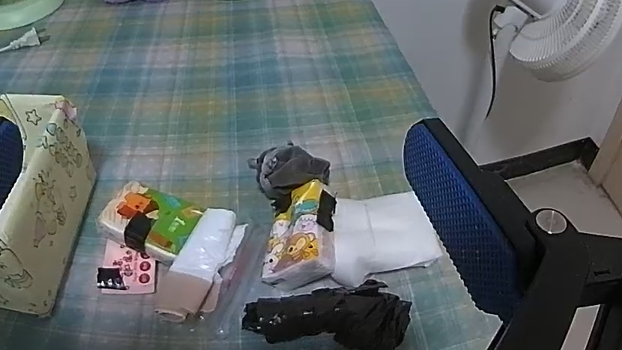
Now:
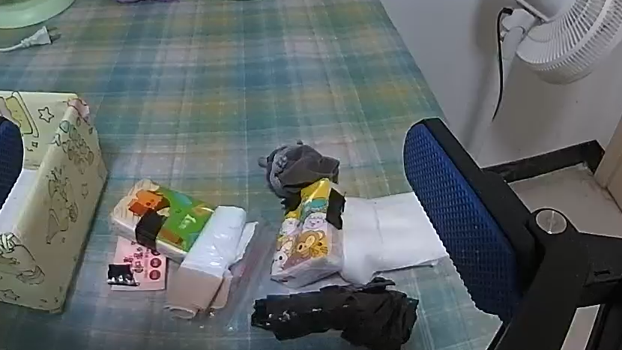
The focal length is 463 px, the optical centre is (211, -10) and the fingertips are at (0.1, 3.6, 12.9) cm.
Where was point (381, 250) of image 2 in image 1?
[373, 252]
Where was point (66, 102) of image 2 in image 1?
[53, 104]
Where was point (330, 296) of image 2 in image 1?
[322, 298]
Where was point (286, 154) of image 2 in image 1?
[276, 155]
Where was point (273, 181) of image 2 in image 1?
[263, 182]
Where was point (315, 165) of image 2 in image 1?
[305, 166]
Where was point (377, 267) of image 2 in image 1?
[369, 269]
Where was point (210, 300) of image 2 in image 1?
[200, 303]
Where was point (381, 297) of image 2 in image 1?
[373, 299]
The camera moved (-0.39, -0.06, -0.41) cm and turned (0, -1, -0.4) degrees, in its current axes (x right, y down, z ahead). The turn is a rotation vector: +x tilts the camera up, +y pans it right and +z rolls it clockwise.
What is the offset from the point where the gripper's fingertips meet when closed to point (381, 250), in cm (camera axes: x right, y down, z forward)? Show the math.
In image 1: (373, 252)
Lens distortion: too large to triangulate
Estimated depth ≈ 27.1 cm
Right of the camera ≈ 11.8 cm
Down from the camera ≈ 18.2 cm
Offset = (right, down, depth) − fingertips = (11.8, 18.2, 27.1) − (0.1, 3.6, 12.9) = (11.7, 14.6, 14.2) cm
Is that point where the fingertips would close? no
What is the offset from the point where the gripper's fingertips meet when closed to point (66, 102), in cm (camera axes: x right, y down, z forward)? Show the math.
In image 1: (53, 104)
Lens distortion: small
Without the rotation = (53, 104) rotated by (0, 1, 0.4) degrees = (61, 102)
Shift in x = 61 − 66 = -5 px, too small to triangulate
Estimated depth ≈ 35.8 cm
Right of the camera ≈ -11.9 cm
Down from the camera ≈ 9.1 cm
Offset = (right, down, depth) − fingertips = (-11.9, 9.1, 35.8) − (0.1, 3.6, 12.9) = (-12.0, 5.5, 22.9) cm
Is that point where the fingertips would close? no
